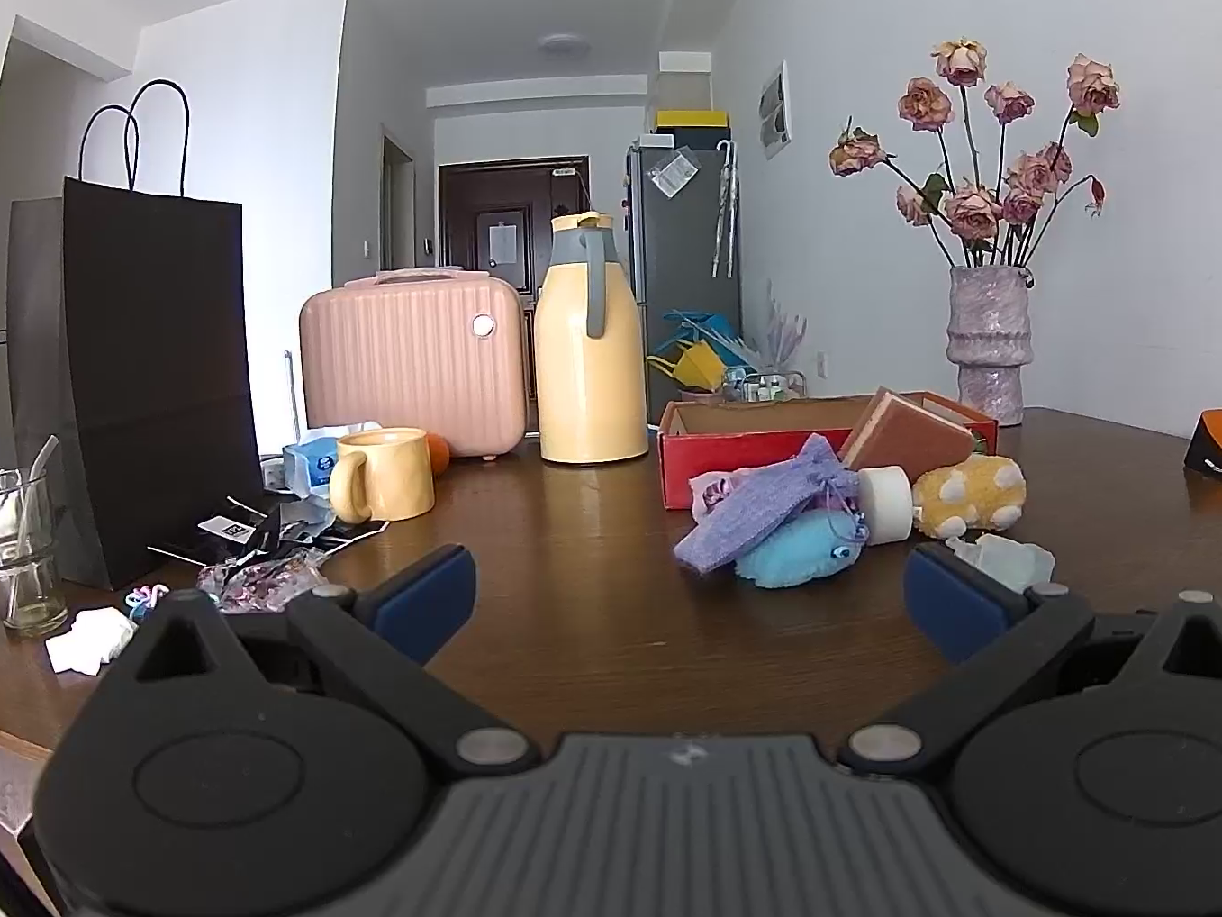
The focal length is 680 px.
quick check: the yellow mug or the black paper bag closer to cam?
That's the black paper bag.

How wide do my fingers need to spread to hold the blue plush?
I'd put it at 1.8in.

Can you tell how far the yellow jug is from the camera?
About 31.8in from the camera.

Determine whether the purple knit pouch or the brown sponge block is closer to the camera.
The purple knit pouch is closer.

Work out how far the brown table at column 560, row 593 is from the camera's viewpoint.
Estimated at 17.3in.

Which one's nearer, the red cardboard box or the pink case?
The red cardboard box is in front.

